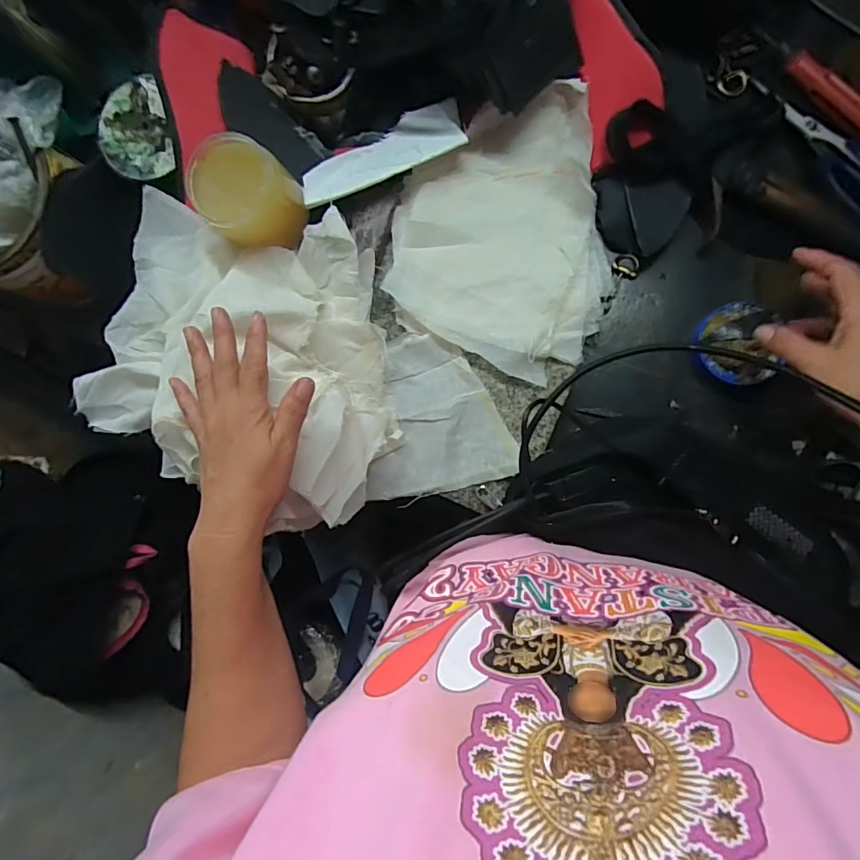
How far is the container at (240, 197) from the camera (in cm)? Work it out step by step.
Opposite edges: (186, 190), (302, 190)
Actual span: about 9.8 cm
Span in the image = 302 - 186 = 116 px
Focal length: about 490 px
Distance from the camera = focal length * actual span / span in the image = 490 * 9.8 / 116 = 41.4 cm
